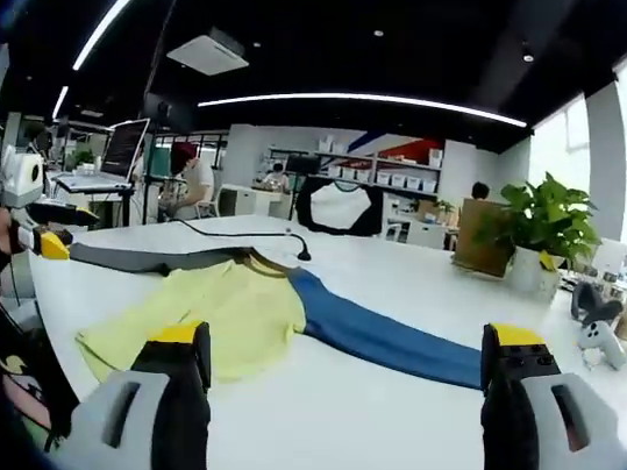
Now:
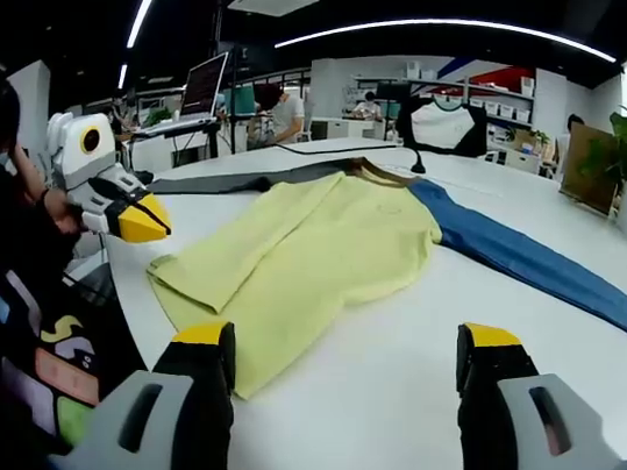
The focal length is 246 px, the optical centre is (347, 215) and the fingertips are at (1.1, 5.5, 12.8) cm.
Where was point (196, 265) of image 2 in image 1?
[112, 338]
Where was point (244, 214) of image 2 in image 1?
[147, 297]
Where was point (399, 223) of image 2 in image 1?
[271, 313]
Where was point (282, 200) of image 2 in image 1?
[177, 286]
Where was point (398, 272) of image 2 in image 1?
[259, 358]
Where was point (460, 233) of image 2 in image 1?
[320, 323]
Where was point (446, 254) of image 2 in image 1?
[304, 342]
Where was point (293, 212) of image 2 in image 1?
[186, 298]
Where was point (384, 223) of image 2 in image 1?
[258, 312]
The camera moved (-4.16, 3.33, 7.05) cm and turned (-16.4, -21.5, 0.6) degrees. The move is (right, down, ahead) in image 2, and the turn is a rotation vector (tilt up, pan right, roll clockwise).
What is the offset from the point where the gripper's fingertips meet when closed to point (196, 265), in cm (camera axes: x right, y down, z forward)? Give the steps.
Match in image 1: (112, 338)
Lens distortion: too large to triangulate
Depth by eye ≈ 18.8 cm
Right of the camera ≈ -13.6 cm
Down from the camera ≈ 4.6 cm
From the fingertips = (right, down, depth) - fingertips = (-13.6, 4.6, 18.8) - (1.1, 5.5, 12.8) = (-14.7, -0.9, 6.0) cm
Between the fingers? no
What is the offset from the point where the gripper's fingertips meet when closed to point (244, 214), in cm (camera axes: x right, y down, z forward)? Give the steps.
Match in image 1: (147, 297)
Lens distortion: too large to triangulate
Depth by eye ≈ 29.4 cm
Right of the camera ≈ -13.0 cm
Down from the camera ≈ -0.1 cm
From the fingertips = (right, down, depth) - fingertips = (-13.0, -0.1, 29.4) - (1.1, 5.5, 12.8) = (-14.1, -5.6, 16.6) cm
Between the fingers? no
